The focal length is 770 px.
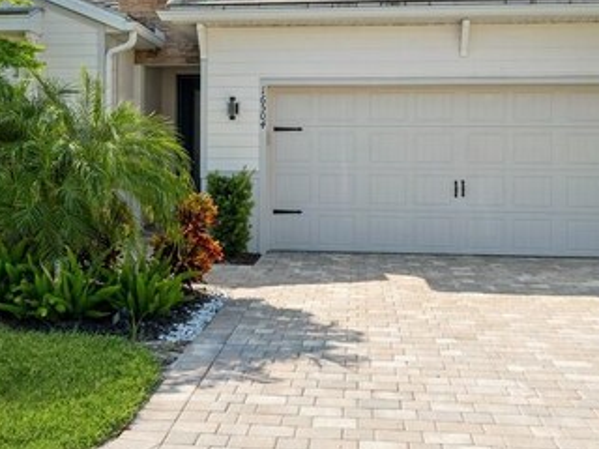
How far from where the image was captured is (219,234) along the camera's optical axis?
36.9 ft

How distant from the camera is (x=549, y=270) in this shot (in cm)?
1062

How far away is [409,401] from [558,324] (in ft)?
9.44

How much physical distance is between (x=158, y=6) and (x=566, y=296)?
9142 mm

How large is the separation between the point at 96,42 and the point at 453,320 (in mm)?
7071

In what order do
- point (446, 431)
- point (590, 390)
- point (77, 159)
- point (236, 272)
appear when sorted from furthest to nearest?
point (236, 272)
point (77, 159)
point (590, 390)
point (446, 431)

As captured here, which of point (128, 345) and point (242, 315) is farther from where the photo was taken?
point (242, 315)

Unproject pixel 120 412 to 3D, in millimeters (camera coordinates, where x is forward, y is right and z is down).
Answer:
(4871, -1130, 1179)

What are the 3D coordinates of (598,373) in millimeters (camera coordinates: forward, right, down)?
(6091, 2275, 1127)

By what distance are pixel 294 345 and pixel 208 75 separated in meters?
6.04

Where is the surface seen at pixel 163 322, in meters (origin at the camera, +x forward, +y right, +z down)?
(7.28, -1.29, 0.92)

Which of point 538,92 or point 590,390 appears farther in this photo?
point 538,92

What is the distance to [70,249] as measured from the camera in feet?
23.4

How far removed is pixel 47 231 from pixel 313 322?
2677 mm

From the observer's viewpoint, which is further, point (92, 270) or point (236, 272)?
point (236, 272)

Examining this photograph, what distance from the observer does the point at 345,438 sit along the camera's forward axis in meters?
4.66

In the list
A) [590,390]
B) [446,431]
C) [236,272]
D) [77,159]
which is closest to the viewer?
[446,431]

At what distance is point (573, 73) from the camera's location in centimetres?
1124

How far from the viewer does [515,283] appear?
967cm

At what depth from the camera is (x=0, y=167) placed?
277 inches

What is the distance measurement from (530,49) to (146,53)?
6.43 m

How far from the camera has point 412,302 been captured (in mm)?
8546

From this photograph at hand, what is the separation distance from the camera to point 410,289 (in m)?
9.27
